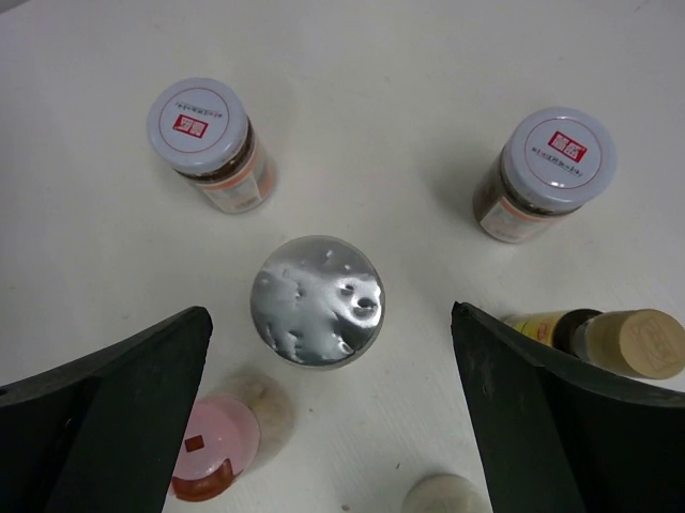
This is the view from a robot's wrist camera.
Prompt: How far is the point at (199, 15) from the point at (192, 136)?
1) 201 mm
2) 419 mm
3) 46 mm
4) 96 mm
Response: 1) 201 mm

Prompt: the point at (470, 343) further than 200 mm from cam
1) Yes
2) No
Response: 2) No

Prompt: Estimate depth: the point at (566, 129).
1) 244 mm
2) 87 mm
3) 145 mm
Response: 1) 244 mm

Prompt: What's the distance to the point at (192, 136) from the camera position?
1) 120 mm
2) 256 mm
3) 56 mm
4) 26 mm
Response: 2) 256 mm

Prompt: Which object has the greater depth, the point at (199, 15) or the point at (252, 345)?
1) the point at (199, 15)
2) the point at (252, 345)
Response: 1) the point at (199, 15)

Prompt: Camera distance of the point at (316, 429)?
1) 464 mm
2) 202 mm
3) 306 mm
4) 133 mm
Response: 3) 306 mm

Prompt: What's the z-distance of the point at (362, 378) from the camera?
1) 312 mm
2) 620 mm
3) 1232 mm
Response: 1) 312 mm

